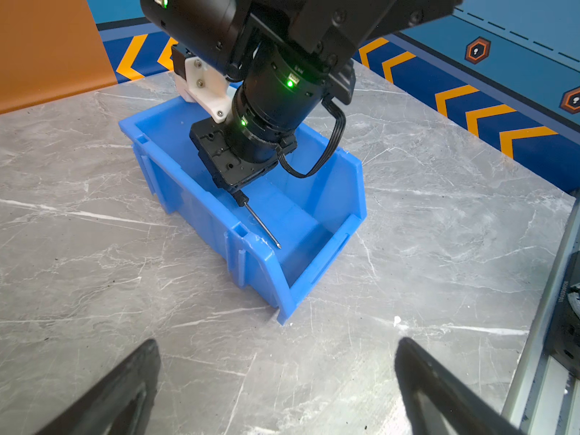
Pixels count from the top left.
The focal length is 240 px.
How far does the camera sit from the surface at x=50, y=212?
0.287 m

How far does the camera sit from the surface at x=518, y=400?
0.268 m

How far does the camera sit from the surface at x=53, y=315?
0.232 m

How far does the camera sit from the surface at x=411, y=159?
0.462 m

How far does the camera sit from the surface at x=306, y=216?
0.344 m

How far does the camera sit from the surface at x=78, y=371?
0.214 m

